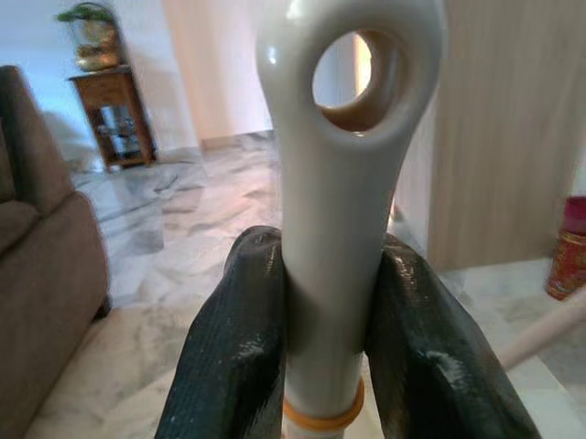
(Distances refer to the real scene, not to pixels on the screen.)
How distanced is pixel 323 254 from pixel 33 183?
108.4cm

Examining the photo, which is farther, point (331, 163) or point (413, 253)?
point (413, 253)

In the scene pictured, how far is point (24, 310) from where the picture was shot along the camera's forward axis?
83.6cm

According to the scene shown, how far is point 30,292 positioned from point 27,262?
0.230ft

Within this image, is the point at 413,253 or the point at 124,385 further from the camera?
the point at 124,385

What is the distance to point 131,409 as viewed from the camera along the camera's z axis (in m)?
0.914

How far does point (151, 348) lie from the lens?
107.9cm

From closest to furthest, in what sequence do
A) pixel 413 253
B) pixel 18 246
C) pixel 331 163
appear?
1. pixel 331 163
2. pixel 413 253
3. pixel 18 246

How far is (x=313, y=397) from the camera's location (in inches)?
3.51

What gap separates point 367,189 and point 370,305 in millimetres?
29

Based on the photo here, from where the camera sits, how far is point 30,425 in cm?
91.1

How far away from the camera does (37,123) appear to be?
0.950m

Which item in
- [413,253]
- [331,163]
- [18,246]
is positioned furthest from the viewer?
[18,246]

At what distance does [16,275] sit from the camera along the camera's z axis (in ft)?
2.717

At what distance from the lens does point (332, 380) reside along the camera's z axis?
88 mm

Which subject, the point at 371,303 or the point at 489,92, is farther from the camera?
the point at 489,92

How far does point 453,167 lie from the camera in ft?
3.413

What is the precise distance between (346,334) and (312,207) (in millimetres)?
32

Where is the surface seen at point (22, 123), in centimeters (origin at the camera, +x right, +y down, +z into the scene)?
(-67.2, -23.2, 90.7)

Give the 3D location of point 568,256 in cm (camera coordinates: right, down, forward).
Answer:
(72.1, 10.1, 98.0)

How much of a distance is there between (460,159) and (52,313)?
1.135 meters

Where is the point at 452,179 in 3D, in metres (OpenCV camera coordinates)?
(0.447, -0.111, 1.059)
